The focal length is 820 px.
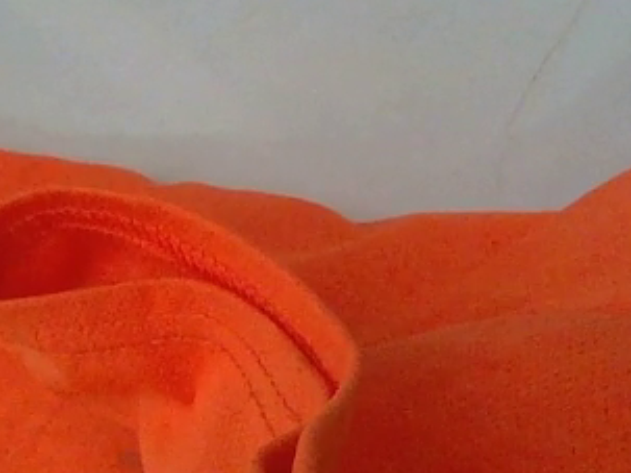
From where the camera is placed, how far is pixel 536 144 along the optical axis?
23.9 centimetres

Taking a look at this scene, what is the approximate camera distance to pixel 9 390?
30.3 cm

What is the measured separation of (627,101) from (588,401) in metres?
0.109

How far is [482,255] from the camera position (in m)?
0.225

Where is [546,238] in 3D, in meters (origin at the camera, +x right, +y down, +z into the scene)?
(0.061, 0.001, 0.219)

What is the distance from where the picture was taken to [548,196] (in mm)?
233

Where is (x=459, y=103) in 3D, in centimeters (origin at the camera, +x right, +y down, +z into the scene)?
(4.4, -4.0, 25.5)

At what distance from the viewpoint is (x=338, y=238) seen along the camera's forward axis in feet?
0.826

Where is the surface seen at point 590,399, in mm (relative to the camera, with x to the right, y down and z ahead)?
(51, 30, 153)

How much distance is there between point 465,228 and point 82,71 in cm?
18.8

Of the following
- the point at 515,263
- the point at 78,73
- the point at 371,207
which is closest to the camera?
the point at 515,263

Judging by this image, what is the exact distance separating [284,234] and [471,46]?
3.22 inches

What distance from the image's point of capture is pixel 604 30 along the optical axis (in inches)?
9.45

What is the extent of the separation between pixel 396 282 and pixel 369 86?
7.7 centimetres

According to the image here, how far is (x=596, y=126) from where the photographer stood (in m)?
0.233

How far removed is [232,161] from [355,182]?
0.164ft

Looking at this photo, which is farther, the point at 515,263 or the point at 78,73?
the point at 78,73

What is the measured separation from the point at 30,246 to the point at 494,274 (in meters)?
0.119

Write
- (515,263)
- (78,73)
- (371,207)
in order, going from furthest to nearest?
1. (78,73)
2. (371,207)
3. (515,263)

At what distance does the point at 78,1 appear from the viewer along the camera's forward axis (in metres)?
0.356

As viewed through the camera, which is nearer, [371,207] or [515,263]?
[515,263]

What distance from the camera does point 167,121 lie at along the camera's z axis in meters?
0.309
